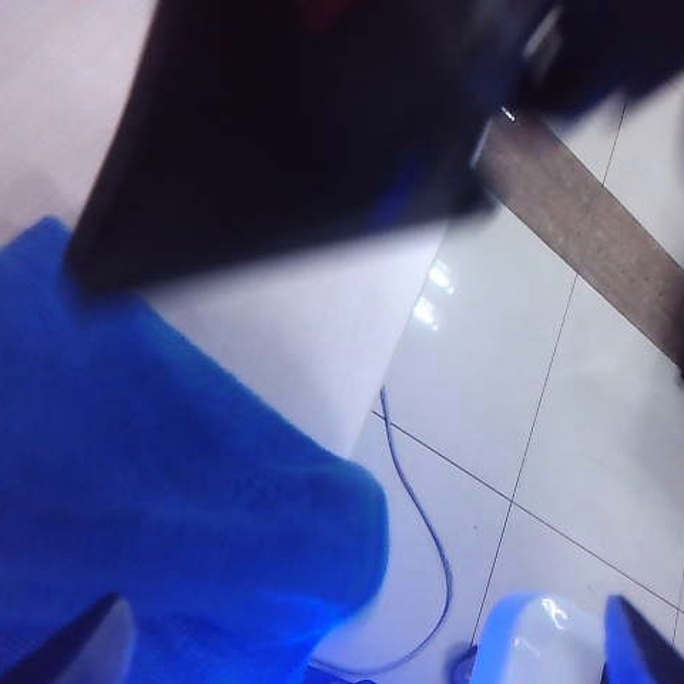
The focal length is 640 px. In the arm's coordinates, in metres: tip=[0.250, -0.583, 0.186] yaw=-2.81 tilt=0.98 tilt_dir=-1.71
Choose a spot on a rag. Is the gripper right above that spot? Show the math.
Rag: pixel (143, 483)
Going straight down, the gripper lands at: (162, 580)
Gap right in the image ≈ -0.010 m
Gap up in the image ≈ 0.027 m
Image right, in the arm's axes = (cos(yaw), sin(yaw)) = (cos(-2.81), sin(-2.81)) = (-0.946, -0.326)
Image up, in the arm's axes = (-sin(yaw), cos(yaw)) = (0.326, -0.946)
Move = gap right × image right + gap up × image up = -0.010 × (-0.946, -0.326) + 0.027 × (0.326, -0.946) = (0.018, -0.022) m
Target = tip + move = (0.250, -0.583) + (0.018, -0.022) = (0.268, -0.605) m
Distance to move = √(0.018² + (-0.022)²) = 0.028 m
Lined up (within 0.02 m)? 0.028 ≥ 0.02, so no
